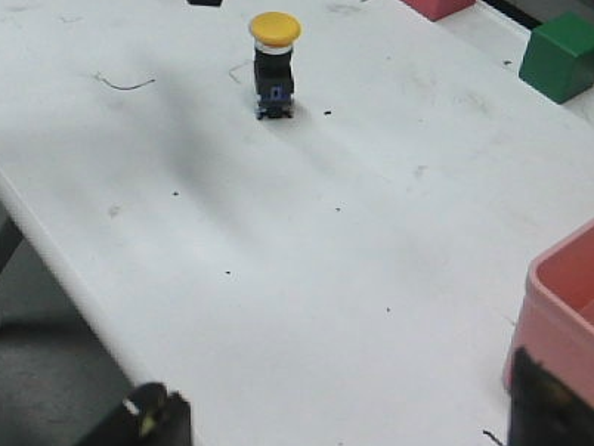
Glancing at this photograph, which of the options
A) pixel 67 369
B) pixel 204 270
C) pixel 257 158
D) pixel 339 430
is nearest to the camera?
pixel 339 430

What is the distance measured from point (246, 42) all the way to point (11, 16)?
20.7 centimetres

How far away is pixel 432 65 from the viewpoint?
64.6 centimetres

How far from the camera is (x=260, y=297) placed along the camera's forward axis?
0.47 m

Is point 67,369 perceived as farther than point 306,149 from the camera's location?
Yes

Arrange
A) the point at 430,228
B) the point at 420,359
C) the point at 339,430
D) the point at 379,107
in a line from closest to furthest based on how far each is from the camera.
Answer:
the point at 339,430 → the point at 420,359 → the point at 430,228 → the point at 379,107

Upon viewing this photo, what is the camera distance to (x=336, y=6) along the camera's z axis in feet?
2.30

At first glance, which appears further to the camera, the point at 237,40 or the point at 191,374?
the point at 237,40

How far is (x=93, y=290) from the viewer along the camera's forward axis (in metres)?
0.47

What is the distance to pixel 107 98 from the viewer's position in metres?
0.59

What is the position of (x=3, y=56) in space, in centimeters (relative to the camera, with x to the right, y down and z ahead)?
(-24.3, -13.8, 62.4)

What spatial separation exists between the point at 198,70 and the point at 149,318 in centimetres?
25.2

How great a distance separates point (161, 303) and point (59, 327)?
0.93m

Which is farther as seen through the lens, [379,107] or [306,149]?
[379,107]

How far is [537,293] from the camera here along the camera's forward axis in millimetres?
359

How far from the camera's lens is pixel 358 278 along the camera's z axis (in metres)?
0.49

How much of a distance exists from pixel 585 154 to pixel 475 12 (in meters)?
0.20

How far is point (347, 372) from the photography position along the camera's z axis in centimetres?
43.8

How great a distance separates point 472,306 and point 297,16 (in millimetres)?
345

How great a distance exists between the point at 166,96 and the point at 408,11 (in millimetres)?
257

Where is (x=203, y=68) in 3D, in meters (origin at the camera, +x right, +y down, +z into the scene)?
(-0.080, -0.132, 0.627)

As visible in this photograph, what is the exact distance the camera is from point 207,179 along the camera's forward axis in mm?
540

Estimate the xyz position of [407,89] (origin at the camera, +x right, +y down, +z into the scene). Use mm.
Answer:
(95, -115, 623)
